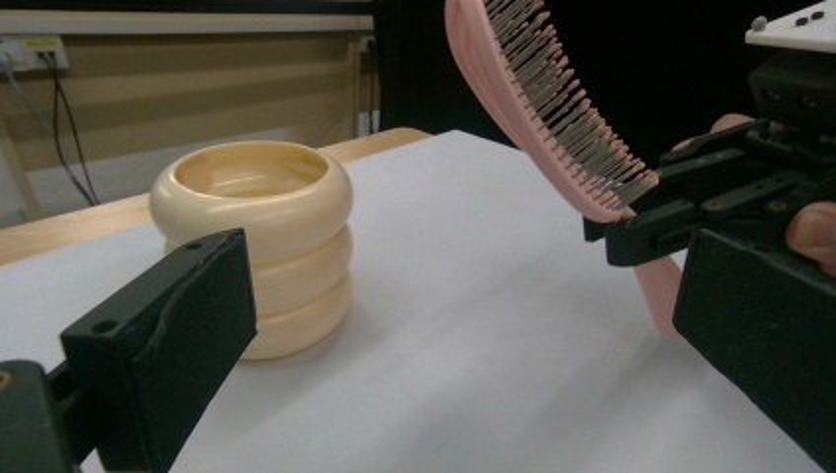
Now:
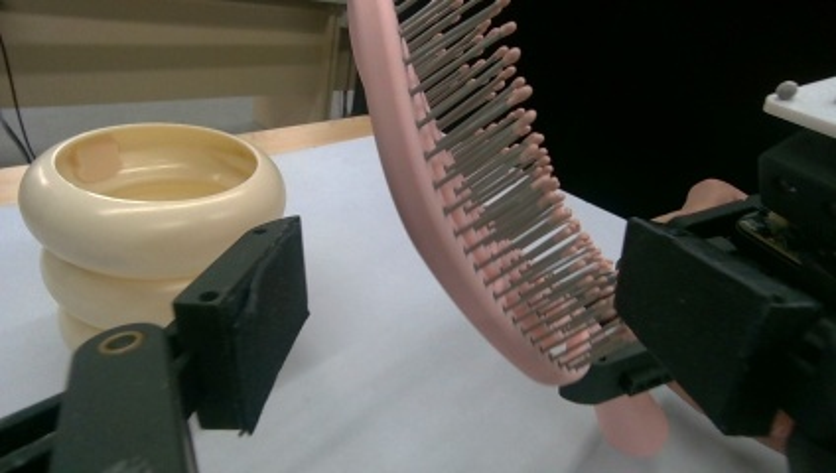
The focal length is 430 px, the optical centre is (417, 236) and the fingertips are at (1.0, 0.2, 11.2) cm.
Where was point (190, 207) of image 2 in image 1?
[274, 203]
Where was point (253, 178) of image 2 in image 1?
[324, 178]
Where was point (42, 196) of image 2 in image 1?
[166, 204]
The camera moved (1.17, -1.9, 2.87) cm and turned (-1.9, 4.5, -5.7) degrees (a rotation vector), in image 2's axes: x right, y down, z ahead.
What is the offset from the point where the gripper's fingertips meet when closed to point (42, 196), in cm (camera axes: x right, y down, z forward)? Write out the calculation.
In image 1: (166, 204)
Lens distortion: small
Without the rotation = (166, 204) rotated by (1.9, -4.5, 5.7) degrees = (123, 160)
Disparity in x = 123 − 42 = 81 px
Pixels from centre = 123 − 417 = -294 px
Depth = (focal length × move right − pixels from centre × move ahead) ÷ disparity = (430 × 1.17 − (-294) × 2.87) ÷ 81 = (503.1 − (-843.78)) ÷ 81 = 1346.88 ÷ 81 = 16.6 cm
Right of the camera ≈ -14.7 cm
Down from the camera ≈ -1.6 cm
From the fingertips = (right, down, depth) − fingertips = (-14.7, -1.6, 16.6) − (1.0, 0.2, 11.2) = (-15.7, -1.8, 5.4) cm
If I closed now, would that point be between the fingertips? no
